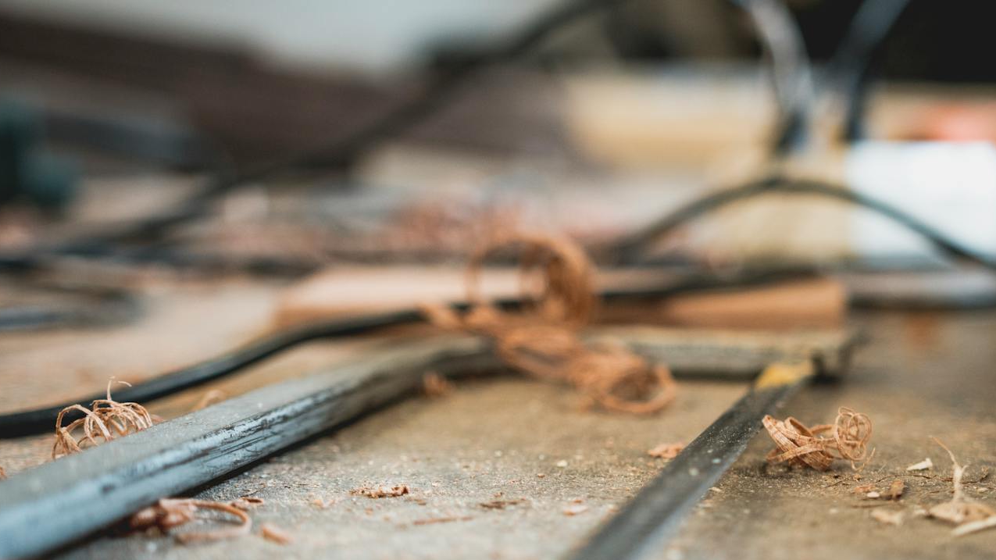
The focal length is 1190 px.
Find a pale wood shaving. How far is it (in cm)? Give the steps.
Position in the image: (819, 440)
Opposite edges: (775, 444), (869, 436)
Span in pixels = √((869 - 775)² + (444 - 436)²) = 94 px
Actual span ≈ 2.8 cm
Depth = focal length × actual span / span in pixels = 1190 × 2.8 / 94 = 35.4 cm
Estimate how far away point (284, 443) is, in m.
0.35
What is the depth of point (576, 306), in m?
0.50
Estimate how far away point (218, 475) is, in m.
0.33
